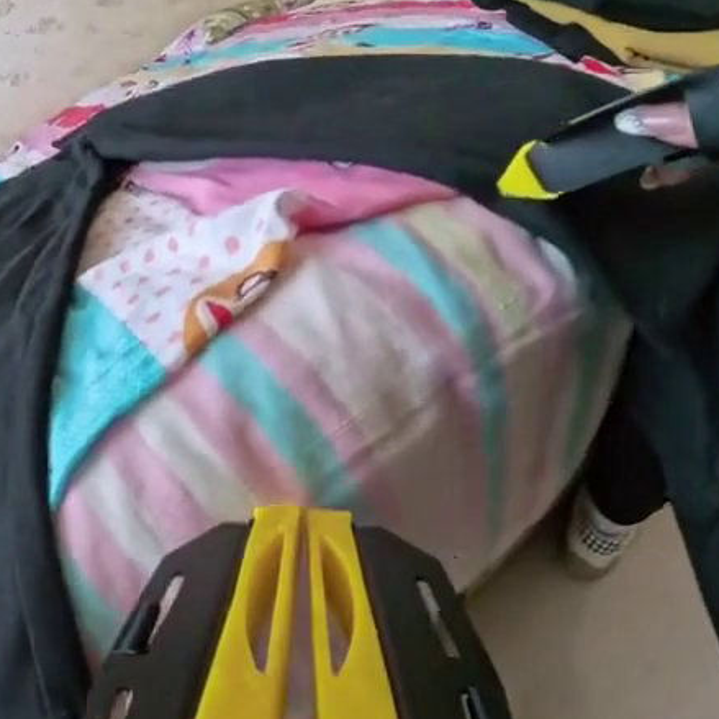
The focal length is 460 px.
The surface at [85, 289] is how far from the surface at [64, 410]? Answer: 0.127m
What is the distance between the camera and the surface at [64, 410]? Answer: 0.211m
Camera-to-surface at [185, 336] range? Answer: 0.217m
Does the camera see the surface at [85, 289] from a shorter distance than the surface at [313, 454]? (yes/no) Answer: no
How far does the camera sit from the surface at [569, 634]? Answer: 0.706m
